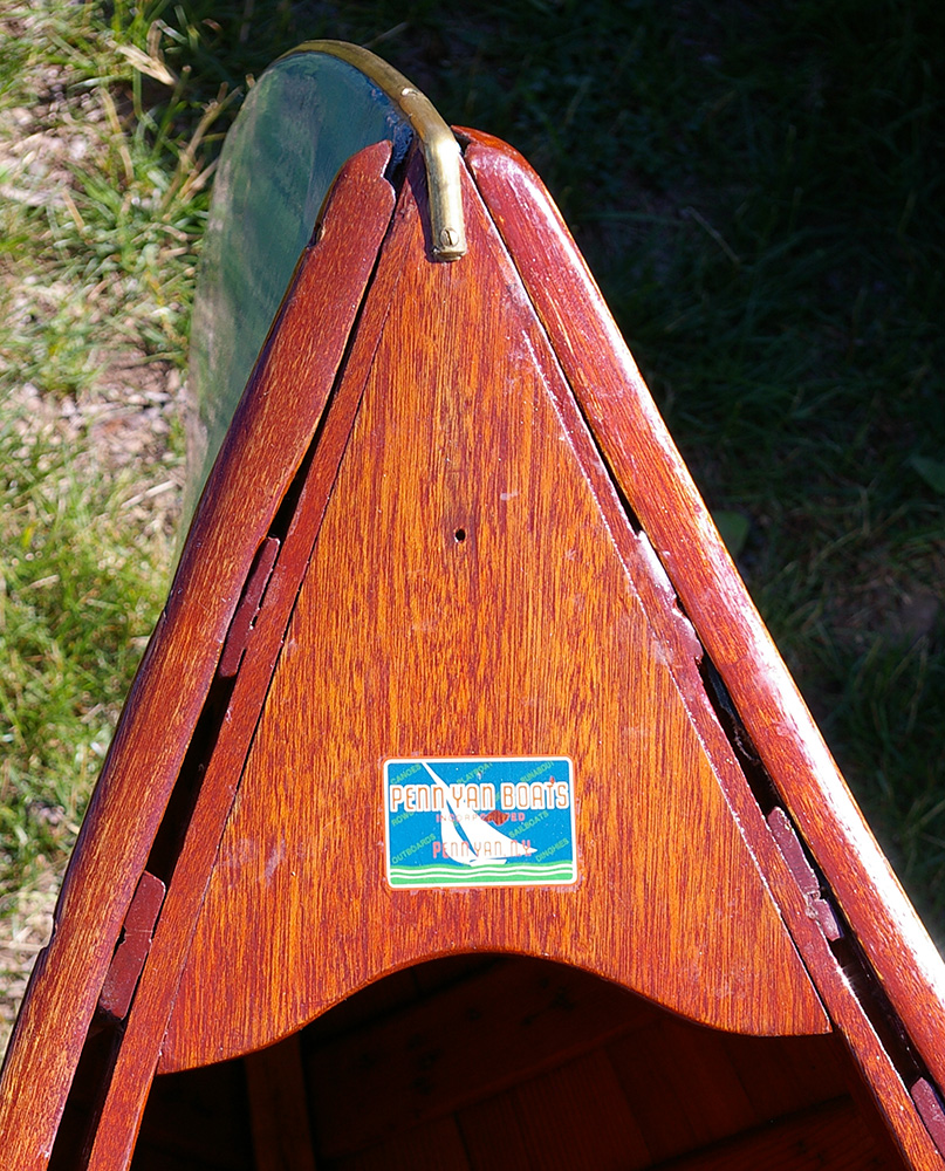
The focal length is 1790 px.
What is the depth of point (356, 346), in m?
0.716
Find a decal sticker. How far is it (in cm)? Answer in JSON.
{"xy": [480, 822], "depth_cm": 70.7}
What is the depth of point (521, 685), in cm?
71.4
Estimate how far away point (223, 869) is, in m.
0.699
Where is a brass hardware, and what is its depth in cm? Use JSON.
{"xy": [429, 142], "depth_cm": 71.2}
